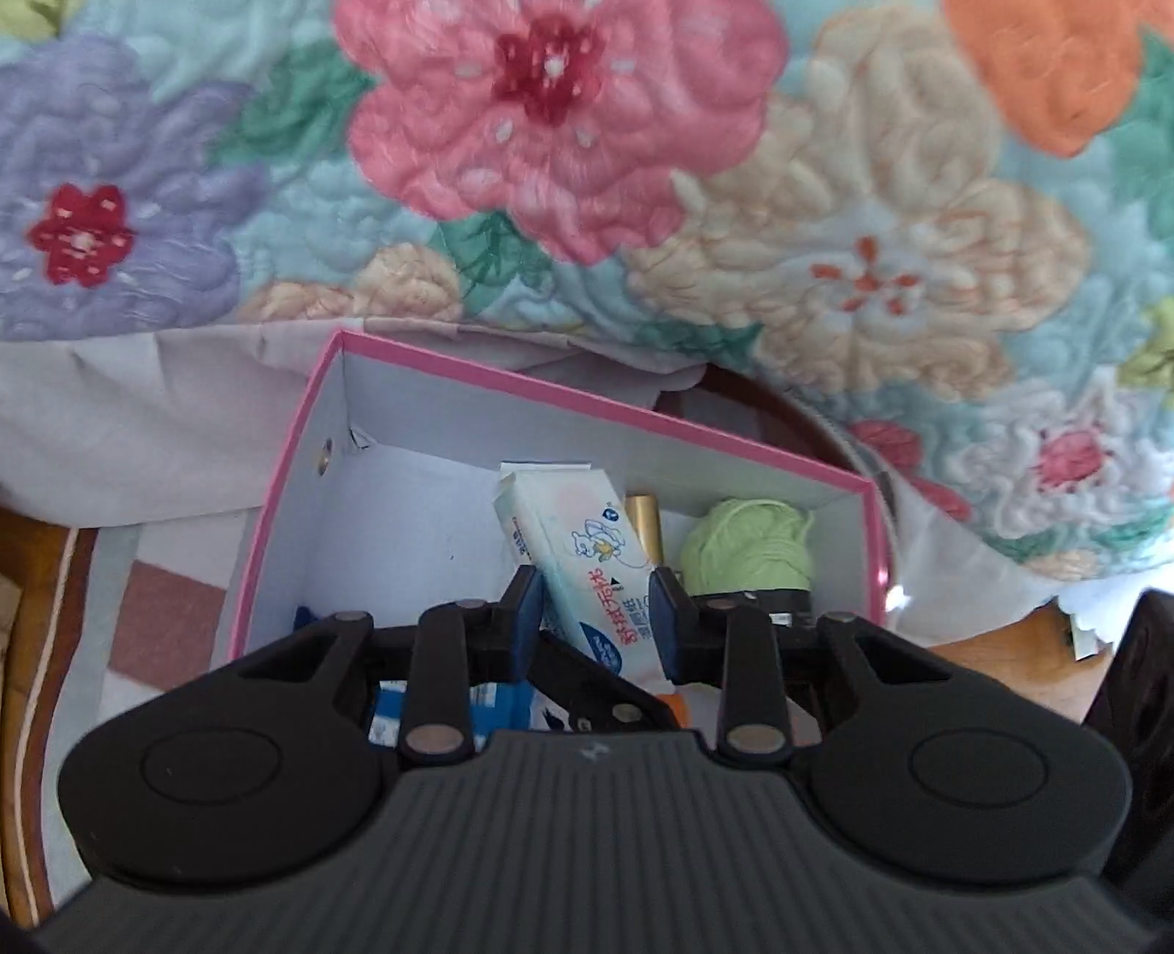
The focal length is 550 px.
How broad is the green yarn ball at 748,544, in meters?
0.07 meters.
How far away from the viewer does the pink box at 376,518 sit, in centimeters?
28 centimeters.
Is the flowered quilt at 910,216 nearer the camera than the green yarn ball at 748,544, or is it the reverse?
The flowered quilt.
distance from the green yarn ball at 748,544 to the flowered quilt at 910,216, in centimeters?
19 centimeters.
